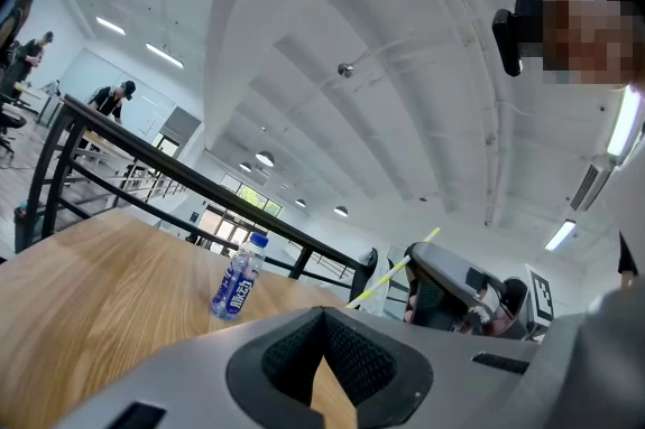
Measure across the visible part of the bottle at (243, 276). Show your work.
True size ≈ 6.6 cm
Endpoints: (226, 268), (254, 282)
Apparent size = √((254 − 226)² + (282 − 268)²) = 31 px
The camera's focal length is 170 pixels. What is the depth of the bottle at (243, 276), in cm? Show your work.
Distance = focal length × true size ÷ apparent size = 170 × 6.6 ÷ 31 = 36.2 cm
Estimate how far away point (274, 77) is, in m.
3.010
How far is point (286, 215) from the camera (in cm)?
743.4
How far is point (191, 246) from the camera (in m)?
0.569
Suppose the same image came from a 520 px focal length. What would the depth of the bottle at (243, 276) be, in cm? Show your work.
Distance = focal length × true size ÷ apparent size = 520 × 6.6 ÷ 31 = 110.7 cm
